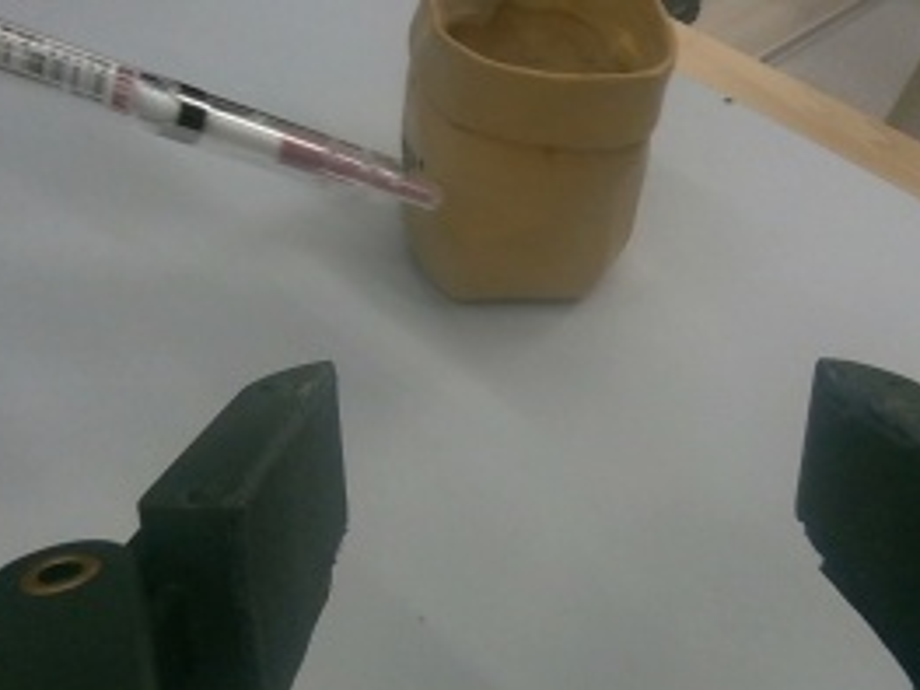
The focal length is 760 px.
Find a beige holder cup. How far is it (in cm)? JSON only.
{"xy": [540, 75], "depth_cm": 17.0}
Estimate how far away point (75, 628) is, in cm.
6.2
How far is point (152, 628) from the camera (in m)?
0.069
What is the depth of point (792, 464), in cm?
21.5
